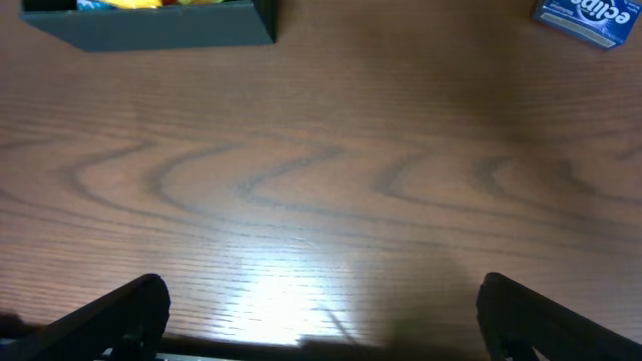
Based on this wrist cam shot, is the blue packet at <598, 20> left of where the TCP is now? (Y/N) N
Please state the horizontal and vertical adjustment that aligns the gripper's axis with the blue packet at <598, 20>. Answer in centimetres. right 24.4 centimetres, up 8.0 centimetres
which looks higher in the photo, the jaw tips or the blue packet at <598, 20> the blue packet at <598, 20>
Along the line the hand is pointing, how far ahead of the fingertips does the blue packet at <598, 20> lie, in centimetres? about 24.6 centimetres
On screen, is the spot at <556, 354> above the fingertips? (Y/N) N
